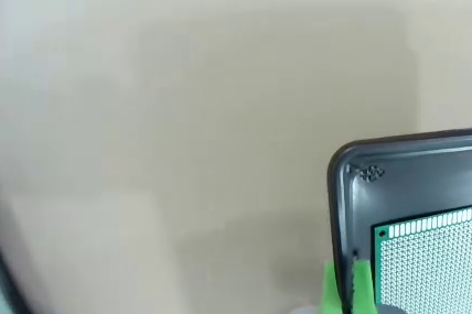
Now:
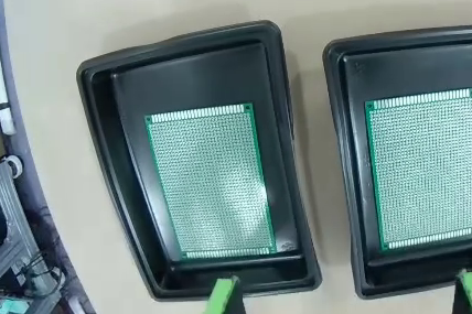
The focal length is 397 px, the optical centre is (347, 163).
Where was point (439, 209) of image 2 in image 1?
out of view
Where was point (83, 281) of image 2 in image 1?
out of view
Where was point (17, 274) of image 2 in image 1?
out of view
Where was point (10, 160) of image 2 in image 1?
out of view
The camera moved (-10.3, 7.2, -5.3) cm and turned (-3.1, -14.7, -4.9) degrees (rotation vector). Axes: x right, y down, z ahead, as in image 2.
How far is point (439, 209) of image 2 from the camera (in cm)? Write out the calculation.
Same point in image 1: out of view, so can't triangulate
Estimated depth ≈ 29.9 cm
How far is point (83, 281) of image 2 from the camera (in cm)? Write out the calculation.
Same point in image 1: out of view, so can't triangulate
Estimated depth ≈ 30.9 cm
